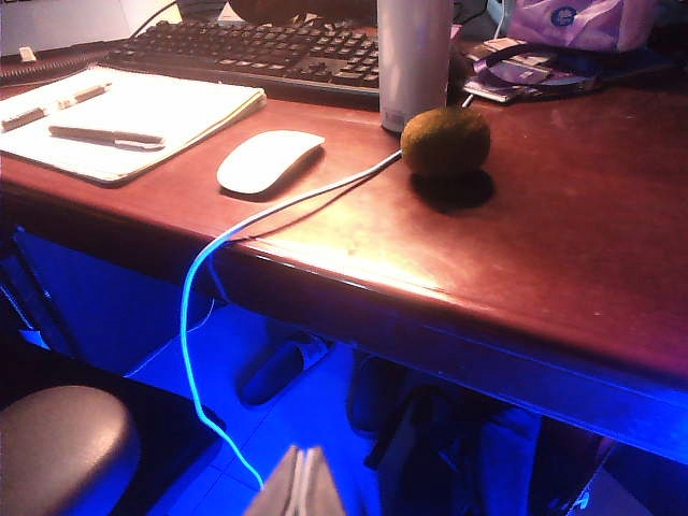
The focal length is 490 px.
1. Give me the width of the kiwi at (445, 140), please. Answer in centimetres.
~6.8 cm.
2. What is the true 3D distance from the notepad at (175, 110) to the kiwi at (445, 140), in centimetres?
~31.3 cm.
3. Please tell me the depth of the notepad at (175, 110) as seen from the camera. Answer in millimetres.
~525 mm.
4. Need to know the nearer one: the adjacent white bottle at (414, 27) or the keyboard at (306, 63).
The adjacent white bottle.
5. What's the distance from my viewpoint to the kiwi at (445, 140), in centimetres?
~36.5 cm.
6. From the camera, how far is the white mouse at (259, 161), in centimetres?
~41.6 cm.
